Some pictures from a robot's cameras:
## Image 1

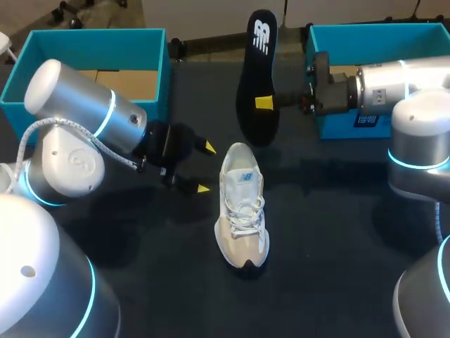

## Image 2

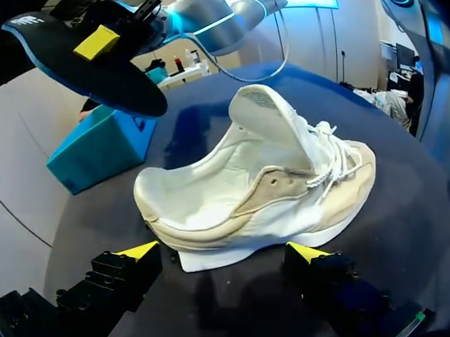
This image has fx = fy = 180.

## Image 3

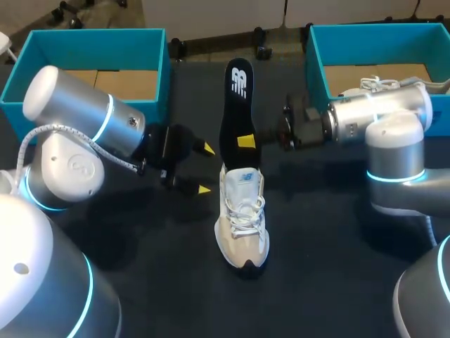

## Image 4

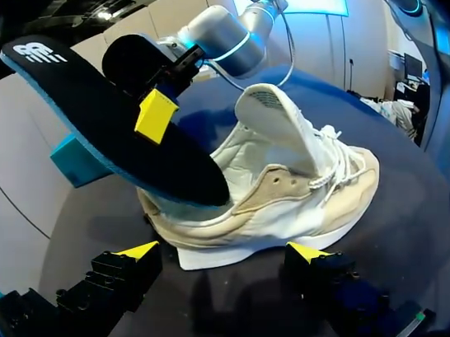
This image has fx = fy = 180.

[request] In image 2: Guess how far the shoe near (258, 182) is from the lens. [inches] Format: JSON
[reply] {"answer_in": 4.5}
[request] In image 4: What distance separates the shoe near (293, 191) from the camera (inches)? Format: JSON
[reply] {"answer_in": 4.7}
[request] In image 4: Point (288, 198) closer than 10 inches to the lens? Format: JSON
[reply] {"answer": true}
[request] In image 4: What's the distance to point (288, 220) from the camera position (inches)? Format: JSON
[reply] {"answer_in": 5.2}
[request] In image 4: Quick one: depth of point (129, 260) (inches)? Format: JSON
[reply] {"answer_in": 2.6}
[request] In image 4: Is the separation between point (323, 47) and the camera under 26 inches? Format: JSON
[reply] {"answer": false}
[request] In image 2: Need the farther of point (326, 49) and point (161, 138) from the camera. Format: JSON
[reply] {"answer": "point (326, 49)"}
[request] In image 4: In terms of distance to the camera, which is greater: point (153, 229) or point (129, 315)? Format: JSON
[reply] {"answer": "point (153, 229)"}
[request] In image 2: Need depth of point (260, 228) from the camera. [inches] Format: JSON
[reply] {"answer_in": 5.1}
